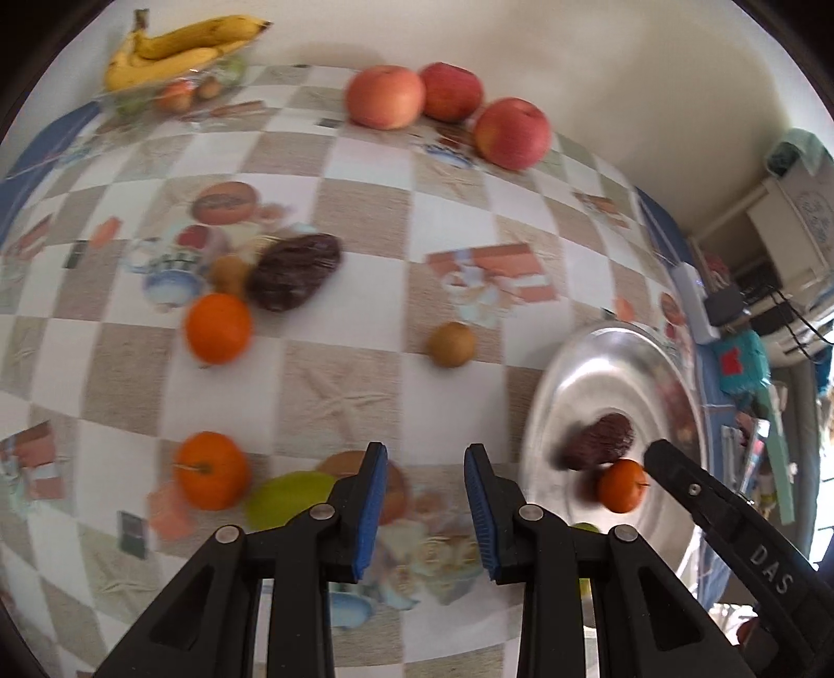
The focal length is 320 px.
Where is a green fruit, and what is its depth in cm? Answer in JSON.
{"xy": [283, 499], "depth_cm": 10.8}
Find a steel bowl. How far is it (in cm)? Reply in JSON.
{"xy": [599, 365], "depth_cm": 21.5}
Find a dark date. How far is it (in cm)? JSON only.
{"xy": [293, 270], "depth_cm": 13.9}
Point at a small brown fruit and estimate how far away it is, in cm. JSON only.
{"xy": [452, 345], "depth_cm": 16.5}
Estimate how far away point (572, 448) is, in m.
0.18
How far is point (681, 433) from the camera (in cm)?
22.0
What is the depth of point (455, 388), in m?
0.18
